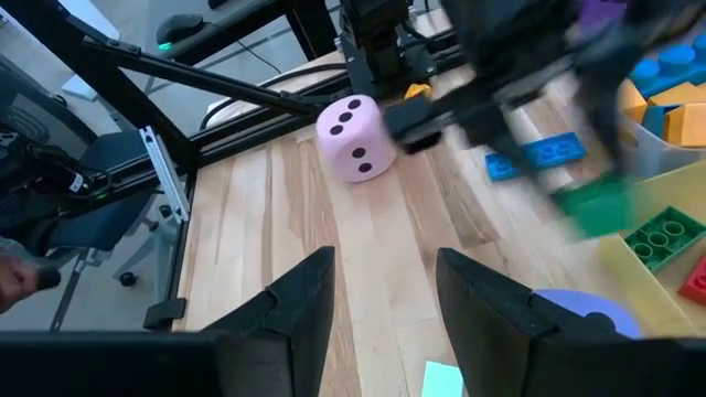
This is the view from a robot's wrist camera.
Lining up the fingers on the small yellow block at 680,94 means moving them 11.9 inches right and 1.2 inches up.
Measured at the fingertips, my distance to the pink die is 12.5 inches.
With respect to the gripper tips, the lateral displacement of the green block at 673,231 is 10.2 inches right.
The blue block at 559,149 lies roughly 13.9 inches from the fingertips.
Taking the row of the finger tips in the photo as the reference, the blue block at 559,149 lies above it.
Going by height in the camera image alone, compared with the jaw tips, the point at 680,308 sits lower.
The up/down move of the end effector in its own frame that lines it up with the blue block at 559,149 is 1.1 inches down.
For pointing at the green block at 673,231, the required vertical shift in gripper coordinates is down.
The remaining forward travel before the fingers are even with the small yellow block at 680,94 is 10.3 inches.
